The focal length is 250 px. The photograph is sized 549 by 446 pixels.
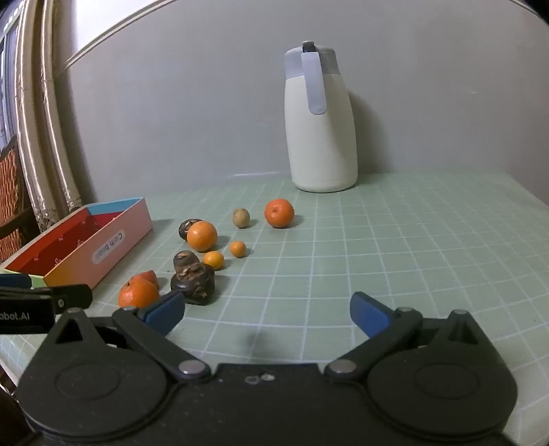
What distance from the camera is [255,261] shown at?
0.275 metres

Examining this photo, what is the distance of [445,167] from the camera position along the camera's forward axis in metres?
0.456

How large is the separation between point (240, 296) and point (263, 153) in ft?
1.314

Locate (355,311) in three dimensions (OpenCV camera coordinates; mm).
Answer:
(43, 38, 117)

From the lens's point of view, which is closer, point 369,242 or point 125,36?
point 369,242

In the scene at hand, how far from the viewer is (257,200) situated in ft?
1.451

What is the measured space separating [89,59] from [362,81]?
78.9cm

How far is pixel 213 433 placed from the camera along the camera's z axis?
0.035 metres

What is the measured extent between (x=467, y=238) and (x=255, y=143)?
0.454m

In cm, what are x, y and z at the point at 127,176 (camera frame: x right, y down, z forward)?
(-41.8, -17.1, 66.4)

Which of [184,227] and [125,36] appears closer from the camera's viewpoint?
[184,227]

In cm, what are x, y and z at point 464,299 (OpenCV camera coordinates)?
(16.7, 5.6, 16.5)

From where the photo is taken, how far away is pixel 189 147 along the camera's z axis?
58.0cm

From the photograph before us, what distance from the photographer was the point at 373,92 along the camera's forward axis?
0.430 meters

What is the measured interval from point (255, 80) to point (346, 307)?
48.8 centimetres

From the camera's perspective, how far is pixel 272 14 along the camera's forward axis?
0.392 meters

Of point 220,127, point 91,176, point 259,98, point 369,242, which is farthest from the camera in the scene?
point 91,176

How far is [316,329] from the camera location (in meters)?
0.179

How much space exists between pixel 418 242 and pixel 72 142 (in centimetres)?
98.0

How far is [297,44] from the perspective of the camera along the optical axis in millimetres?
418

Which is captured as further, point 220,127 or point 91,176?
point 91,176

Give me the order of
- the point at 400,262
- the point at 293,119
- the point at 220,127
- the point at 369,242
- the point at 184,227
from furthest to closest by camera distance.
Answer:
the point at 220,127 > the point at 293,119 > the point at 184,227 > the point at 369,242 > the point at 400,262

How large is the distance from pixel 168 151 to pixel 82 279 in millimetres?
445
